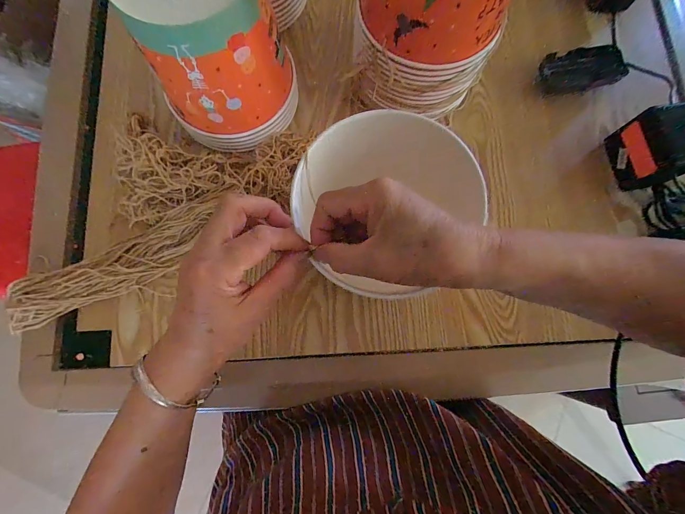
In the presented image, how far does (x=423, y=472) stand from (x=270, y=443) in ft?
0.583

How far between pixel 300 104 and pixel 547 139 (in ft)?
1.126

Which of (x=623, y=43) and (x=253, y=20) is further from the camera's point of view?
(x=623, y=43)

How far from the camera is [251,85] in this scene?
32.8 centimetres

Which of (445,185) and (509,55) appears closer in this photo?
(445,185)

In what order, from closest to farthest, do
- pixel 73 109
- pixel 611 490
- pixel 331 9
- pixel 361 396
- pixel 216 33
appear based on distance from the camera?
pixel 611 490 → pixel 216 33 → pixel 361 396 → pixel 73 109 → pixel 331 9

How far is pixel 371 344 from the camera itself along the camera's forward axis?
371 mm

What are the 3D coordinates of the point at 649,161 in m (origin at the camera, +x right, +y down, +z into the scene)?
(0.353, -0.110, 0.360)

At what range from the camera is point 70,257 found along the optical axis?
39.0cm

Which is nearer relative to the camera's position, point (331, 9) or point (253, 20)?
point (253, 20)

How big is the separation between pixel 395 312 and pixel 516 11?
18.77 inches

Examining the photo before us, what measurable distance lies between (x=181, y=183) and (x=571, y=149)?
0.497 metres

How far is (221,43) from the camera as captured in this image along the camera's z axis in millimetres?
275

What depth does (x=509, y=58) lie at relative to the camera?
442 mm

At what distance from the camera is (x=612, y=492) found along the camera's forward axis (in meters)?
0.205

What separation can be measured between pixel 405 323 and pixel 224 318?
22.9 centimetres

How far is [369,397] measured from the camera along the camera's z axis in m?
0.355

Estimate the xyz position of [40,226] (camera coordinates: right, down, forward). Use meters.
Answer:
(-0.373, -0.037, 0.388)

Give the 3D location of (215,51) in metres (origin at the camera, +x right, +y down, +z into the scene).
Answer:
(-0.113, -0.183, 0.279)

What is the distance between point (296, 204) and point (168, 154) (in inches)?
8.74

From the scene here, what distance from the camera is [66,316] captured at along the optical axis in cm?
36.4

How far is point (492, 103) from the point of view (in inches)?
17.07

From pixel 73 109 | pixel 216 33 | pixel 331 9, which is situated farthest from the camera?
pixel 331 9
